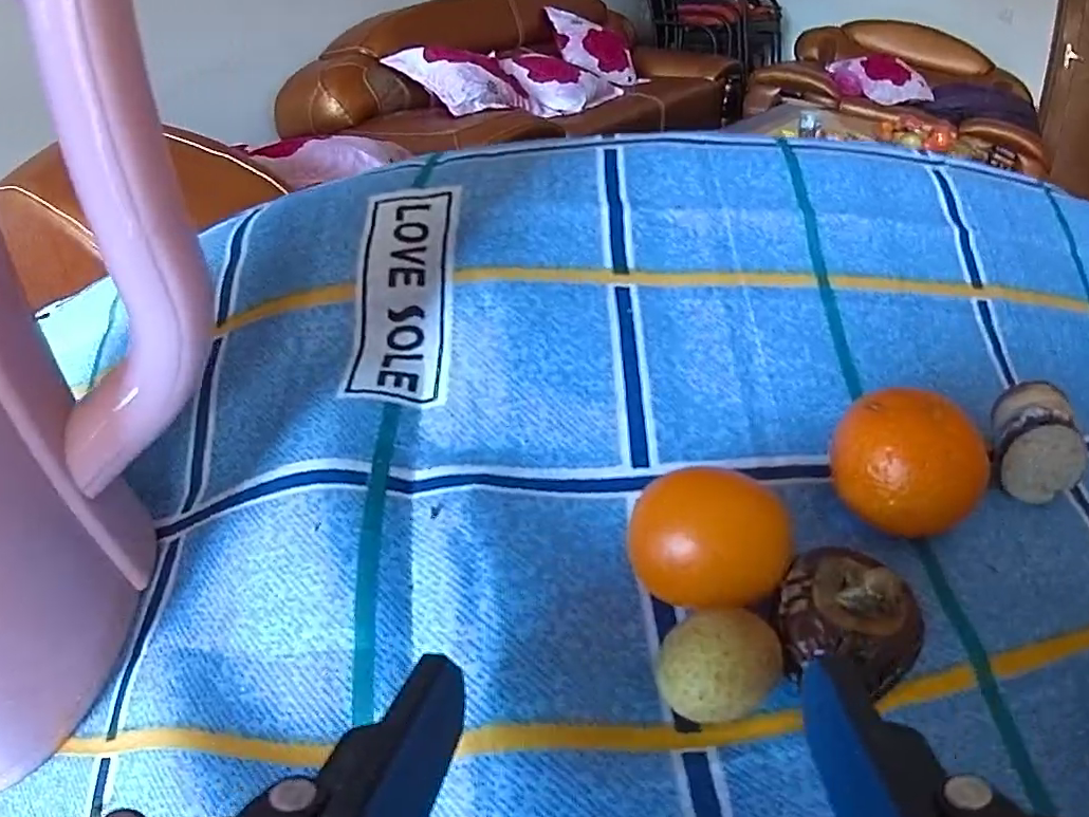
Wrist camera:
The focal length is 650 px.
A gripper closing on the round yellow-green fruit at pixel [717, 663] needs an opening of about 1.1 in.
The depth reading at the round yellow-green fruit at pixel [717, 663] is 5.1 in.
